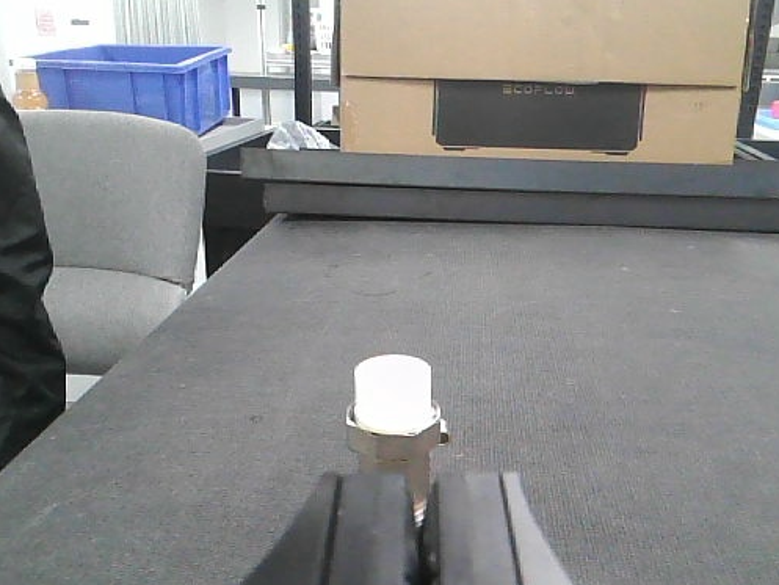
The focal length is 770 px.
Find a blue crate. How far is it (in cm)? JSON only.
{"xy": [134, 79], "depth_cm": 156.2}
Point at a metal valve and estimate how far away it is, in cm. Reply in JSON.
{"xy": [392, 410], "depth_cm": 31.2}
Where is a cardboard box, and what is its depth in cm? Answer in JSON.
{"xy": [543, 60], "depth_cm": 90.6}
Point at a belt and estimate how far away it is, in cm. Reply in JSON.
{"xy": [676, 370], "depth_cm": 52.8}
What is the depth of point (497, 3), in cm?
89.1
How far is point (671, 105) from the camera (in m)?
0.914
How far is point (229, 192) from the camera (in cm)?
131.3
